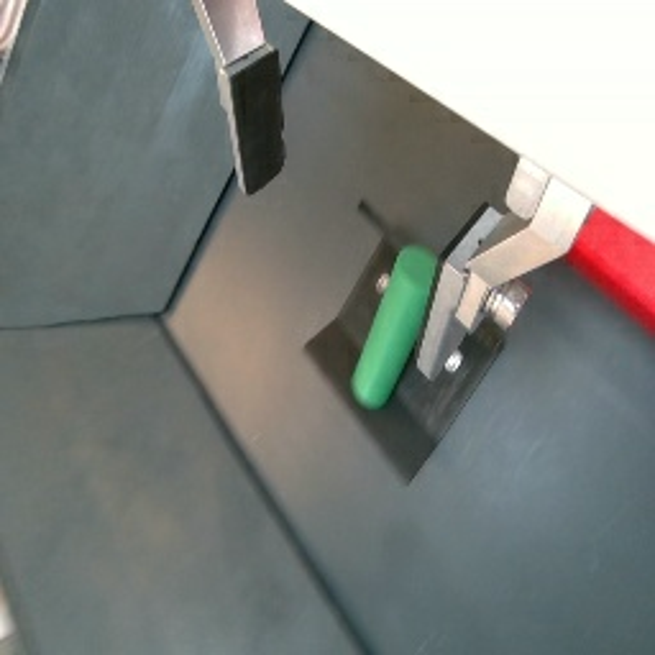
What's the distance to the spot at (42, 118) from the camera position in millimeters? Digits only. -> 384
Please determine how far apart the spot at (62, 410) and the spot at (42, 118) are. (in millimeters) Digits only. -> 217
Check whether the distance from the camera to the spot at (482, 285) exceeds 200 millimeters. -> No.
the depth at the spot at (620, 536) in millimeters? Digits only. -> 272
What is the distance between the camera and the spot at (75, 213) in millimeters? Digits only. -> 416
